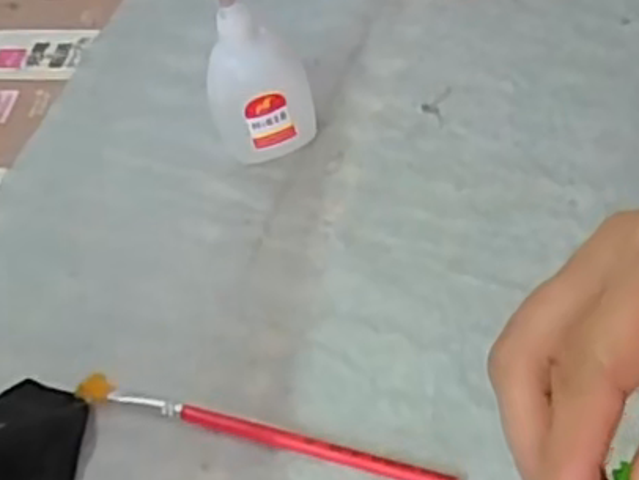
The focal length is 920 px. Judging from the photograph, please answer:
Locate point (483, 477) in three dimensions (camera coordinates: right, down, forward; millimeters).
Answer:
(59, 83, 329)

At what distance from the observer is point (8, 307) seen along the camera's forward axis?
0.41 meters

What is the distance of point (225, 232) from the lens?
1.346 ft

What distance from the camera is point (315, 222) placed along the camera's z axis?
405mm

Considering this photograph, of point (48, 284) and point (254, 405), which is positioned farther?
point (48, 284)

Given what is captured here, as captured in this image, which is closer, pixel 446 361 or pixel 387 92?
pixel 446 361

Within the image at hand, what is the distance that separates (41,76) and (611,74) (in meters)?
0.29

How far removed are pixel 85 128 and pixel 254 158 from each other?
9.1 centimetres

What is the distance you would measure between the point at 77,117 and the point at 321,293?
16.7 cm

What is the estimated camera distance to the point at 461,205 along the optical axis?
395mm

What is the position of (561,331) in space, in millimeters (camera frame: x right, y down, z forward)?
(60, 22, 227)

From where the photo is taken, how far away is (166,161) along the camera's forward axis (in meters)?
0.44

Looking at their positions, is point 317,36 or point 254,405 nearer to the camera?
point 254,405

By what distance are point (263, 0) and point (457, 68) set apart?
0.12 metres

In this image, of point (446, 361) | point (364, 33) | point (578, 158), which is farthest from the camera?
point (364, 33)

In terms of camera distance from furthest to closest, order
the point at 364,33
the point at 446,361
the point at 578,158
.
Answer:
the point at 364,33
the point at 578,158
the point at 446,361

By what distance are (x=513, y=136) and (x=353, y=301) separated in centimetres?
10.9

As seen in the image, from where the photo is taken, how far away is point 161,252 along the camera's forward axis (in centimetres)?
40.8

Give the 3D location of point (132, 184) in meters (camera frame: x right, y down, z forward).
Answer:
(-0.086, -0.026, 0.433)

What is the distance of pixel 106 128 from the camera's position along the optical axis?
456mm

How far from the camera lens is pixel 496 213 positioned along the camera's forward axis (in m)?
0.39

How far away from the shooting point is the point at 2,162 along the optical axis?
0.46 meters

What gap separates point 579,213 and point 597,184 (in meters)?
0.02
